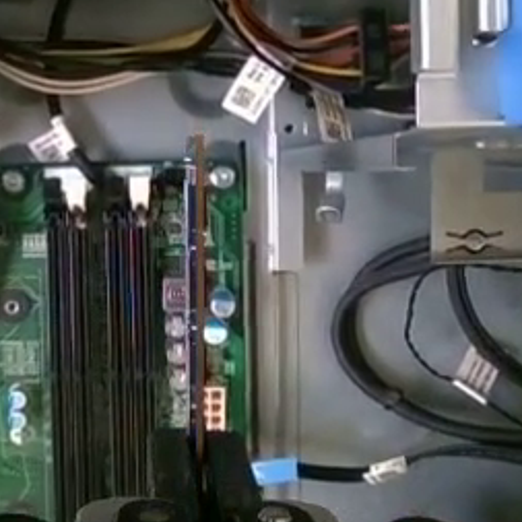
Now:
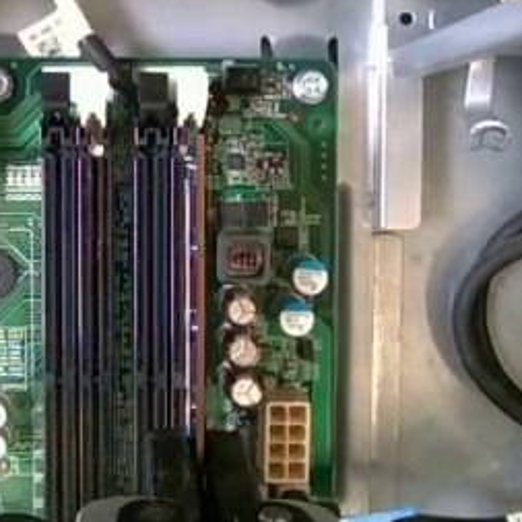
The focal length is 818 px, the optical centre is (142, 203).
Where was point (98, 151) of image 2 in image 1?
[81, 225]
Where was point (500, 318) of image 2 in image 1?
[362, 330]
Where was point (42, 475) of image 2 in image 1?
[50, 441]
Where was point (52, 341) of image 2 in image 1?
[55, 350]
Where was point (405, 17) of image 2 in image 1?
[288, 127]
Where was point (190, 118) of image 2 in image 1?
[140, 205]
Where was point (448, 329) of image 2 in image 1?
[328, 337]
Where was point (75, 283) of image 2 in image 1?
[69, 312]
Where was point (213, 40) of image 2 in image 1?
[159, 144]
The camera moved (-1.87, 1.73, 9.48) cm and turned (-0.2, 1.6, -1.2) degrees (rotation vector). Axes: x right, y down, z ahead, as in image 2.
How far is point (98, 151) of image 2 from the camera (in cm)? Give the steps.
Match in image 1: (81, 225)
Lens distortion: small
Corrected for the turn = (81, 225) rotated by (0.2, -1.6, 1.2) degrees = (58, 221)
Parallax in y = 221 − 151 = 70 px
Pixels from centre = 221 − 203 = 18 px
Depth = (focal length × move down − pixels from centre × move ahead) / parallax = (818 × 1.73 − 18 × 9.48) / 70 = (1415.14 − 170.64) / 70 = 1244.5 / 70 = 17.8 cm
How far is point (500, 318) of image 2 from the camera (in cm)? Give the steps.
Match in image 1: (362, 330)
Lens distortion: small
Corrected for the turn = (362, 330) rotated by (0.2, -1.6, 1.2) degrees = (335, 331)
Parallax in x = 335 − 500 = -165 px
Pixels from centre = 335 − 142 = 193 px
Depth = (focal length × move right − pixels from centre × move ahead) / parallax = (818 × (-1.87) − 193 × 9.48) / (-165) = (-1529.66 − 1829.64) / (-165) = -3359.3 / (-165) = 20.4 cm
